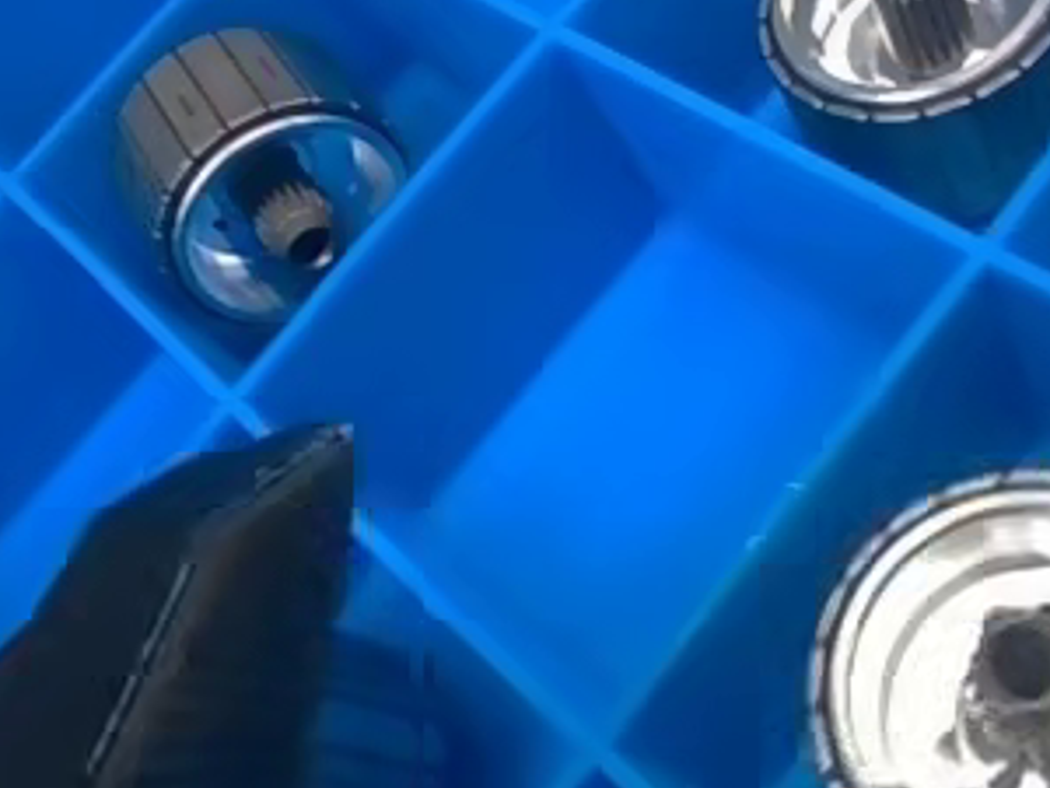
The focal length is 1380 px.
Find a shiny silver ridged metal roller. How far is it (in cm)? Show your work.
Position in the image: (253, 166)
Edges: (163, 249), (333, 79)
Apparent span = √((333 - 163)² + (249 - 79)²) = 240 px
True span ≈ 3.0 cm
Depth = focal length · true span / apparent span = 1380 · 3.0 / 240 = 17.2 cm
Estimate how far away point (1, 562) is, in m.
0.187
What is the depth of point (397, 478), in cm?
16.2
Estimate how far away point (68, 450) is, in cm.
19.0
